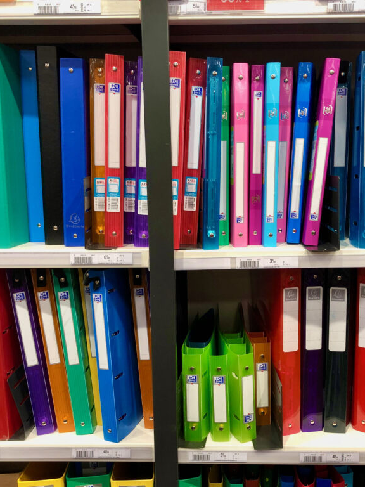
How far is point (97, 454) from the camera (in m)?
1.076
